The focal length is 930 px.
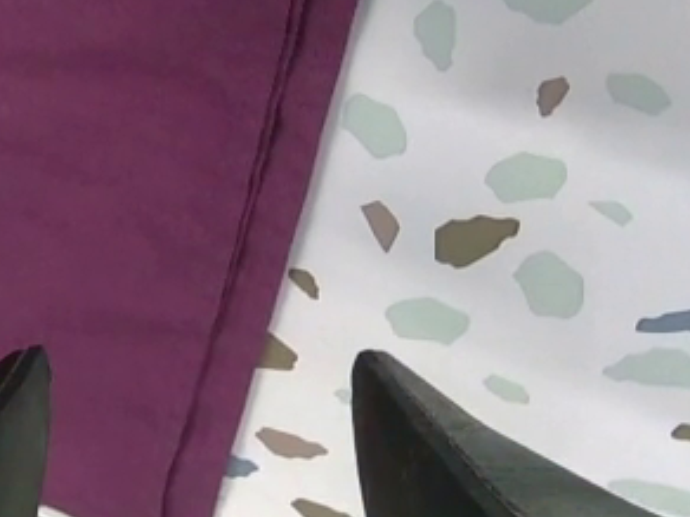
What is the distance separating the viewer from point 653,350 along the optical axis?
8.39 inches

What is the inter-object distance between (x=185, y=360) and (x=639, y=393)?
0.376ft

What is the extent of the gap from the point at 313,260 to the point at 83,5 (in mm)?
78

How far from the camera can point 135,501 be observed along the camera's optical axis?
30.7 cm

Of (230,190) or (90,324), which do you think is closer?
(230,190)

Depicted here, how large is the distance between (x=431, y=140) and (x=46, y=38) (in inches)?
3.40

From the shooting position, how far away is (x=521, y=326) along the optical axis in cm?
21.9

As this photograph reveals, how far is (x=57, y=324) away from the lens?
0.852 ft

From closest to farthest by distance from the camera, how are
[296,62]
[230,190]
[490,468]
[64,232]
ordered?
[490,468]
[296,62]
[230,190]
[64,232]

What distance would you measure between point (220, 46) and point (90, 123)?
42 millimetres

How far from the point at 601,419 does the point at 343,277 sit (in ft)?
0.227

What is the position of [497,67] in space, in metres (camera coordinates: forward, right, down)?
(0.179, 0.028, -0.036)

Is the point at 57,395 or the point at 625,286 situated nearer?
the point at 625,286

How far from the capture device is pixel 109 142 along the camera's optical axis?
0.212m

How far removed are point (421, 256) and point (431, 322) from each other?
20mm

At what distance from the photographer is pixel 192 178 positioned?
21.2cm

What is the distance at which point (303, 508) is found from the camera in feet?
0.944

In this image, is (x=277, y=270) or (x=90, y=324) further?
(x=90, y=324)

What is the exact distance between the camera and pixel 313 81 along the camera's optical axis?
18.9 centimetres

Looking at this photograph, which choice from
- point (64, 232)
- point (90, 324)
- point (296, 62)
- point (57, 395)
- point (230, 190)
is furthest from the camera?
point (57, 395)

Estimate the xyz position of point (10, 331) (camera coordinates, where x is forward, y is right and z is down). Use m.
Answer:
(0.269, -0.100, 0.022)

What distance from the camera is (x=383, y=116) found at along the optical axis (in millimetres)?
192

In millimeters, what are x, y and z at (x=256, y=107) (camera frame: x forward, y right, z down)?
(195, -19, -32)
